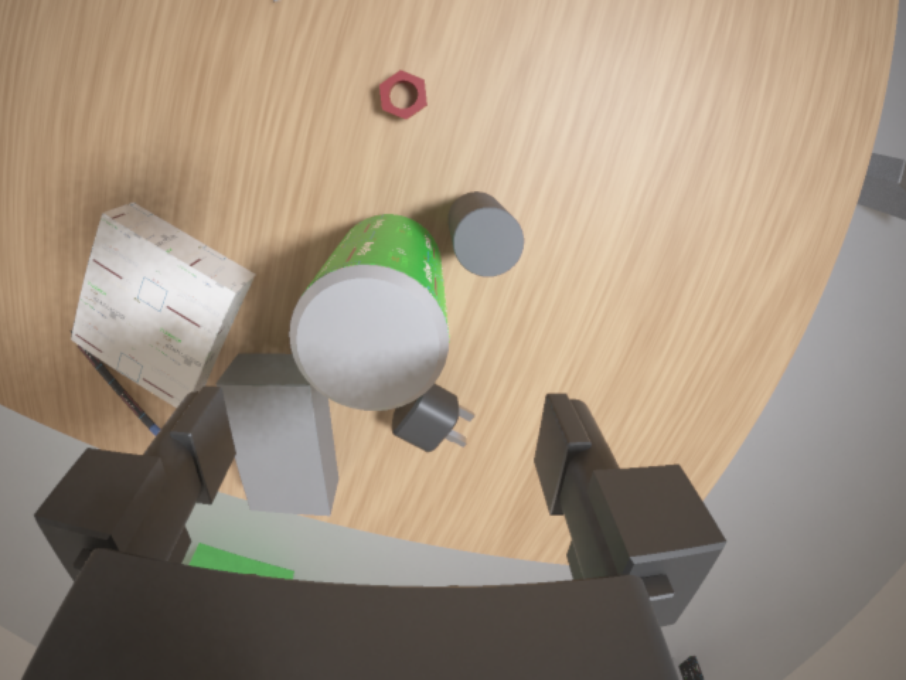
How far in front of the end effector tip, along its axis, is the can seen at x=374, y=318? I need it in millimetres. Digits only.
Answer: 53
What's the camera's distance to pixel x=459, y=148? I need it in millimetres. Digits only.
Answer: 268
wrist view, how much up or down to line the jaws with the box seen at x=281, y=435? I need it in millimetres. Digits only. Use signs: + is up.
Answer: -103
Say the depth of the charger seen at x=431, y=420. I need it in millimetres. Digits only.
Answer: 306
